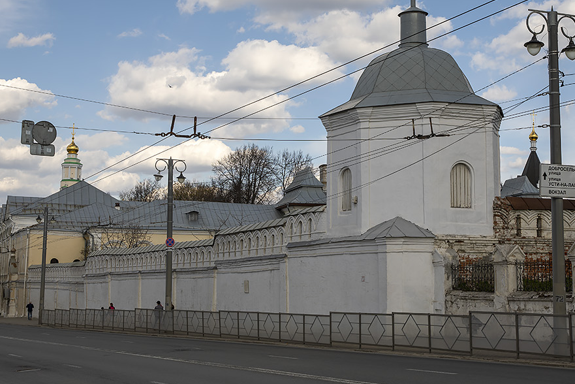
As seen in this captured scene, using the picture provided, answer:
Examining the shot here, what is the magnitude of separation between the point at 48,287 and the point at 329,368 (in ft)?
174

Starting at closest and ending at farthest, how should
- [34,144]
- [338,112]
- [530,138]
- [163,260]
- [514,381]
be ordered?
[514,381]
[34,144]
[338,112]
[163,260]
[530,138]

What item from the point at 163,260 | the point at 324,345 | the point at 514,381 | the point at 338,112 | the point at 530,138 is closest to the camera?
the point at 514,381

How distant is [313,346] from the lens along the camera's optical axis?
1049 inches

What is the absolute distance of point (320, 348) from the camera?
84.6ft

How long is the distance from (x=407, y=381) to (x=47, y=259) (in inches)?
2419

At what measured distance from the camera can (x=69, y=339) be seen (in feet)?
108

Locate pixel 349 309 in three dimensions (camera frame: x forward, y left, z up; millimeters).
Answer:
(28426, -2251, -4263)

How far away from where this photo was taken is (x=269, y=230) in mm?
34151

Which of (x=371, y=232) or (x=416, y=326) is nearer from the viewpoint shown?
(x=416, y=326)

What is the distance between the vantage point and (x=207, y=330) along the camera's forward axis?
33.3 m

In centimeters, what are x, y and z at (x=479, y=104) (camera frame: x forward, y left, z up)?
(2971, -736, 337)

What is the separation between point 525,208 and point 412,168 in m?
4.46

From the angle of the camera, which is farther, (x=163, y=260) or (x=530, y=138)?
(x=530, y=138)

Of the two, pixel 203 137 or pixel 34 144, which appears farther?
pixel 203 137

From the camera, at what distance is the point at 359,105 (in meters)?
30.4

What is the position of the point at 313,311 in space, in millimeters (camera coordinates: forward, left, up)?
(30366, -1016, -4620)

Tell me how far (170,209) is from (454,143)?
13.8 m

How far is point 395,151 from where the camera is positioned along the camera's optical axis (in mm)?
29634

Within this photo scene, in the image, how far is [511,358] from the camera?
19.1 meters

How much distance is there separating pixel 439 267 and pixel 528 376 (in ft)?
37.1

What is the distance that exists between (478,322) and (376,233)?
25.1 feet

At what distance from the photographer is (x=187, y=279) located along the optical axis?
4136cm
